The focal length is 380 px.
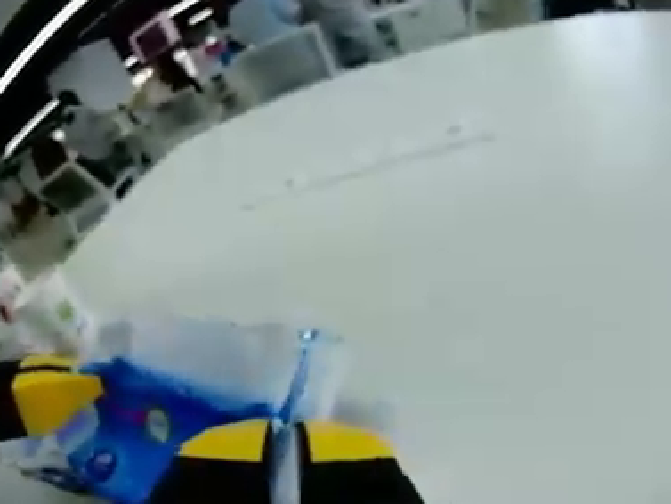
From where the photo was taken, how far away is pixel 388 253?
27.5 centimetres

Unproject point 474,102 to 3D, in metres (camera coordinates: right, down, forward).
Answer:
(0.186, -0.192, 0.443)

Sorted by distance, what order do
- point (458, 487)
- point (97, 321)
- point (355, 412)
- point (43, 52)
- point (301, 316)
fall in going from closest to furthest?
1. point (458, 487)
2. point (355, 412)
3. point (301, 316)
4. point (97, 321)
5. point (43, 52)

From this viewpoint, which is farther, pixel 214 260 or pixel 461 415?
pixel 214 260

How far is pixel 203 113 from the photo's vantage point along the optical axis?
2.530 metres

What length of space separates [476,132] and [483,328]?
25.7cm

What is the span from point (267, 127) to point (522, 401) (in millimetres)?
701

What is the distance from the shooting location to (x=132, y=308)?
35.4 cm

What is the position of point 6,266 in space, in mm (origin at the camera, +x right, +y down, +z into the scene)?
(-361, 15, 301)

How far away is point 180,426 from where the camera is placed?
14.9 centimetres

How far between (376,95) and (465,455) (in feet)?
1.978

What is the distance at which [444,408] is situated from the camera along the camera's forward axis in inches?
6.55

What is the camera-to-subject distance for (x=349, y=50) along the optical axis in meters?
2.281

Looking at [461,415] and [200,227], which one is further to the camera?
[200,227]

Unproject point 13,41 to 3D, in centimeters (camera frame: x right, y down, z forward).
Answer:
(-361.9, -253.6, 266.3)

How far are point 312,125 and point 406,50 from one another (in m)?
2.549

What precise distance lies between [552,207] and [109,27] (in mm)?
6303

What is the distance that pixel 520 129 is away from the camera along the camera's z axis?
34.8 cm

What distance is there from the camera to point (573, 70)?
16.75 inches

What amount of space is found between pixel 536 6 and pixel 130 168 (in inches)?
129.12

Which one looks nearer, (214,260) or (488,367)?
(488,367)

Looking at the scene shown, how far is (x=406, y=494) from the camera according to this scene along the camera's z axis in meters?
0.067

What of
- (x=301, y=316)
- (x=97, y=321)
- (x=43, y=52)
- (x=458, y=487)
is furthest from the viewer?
(x=43, y=52)
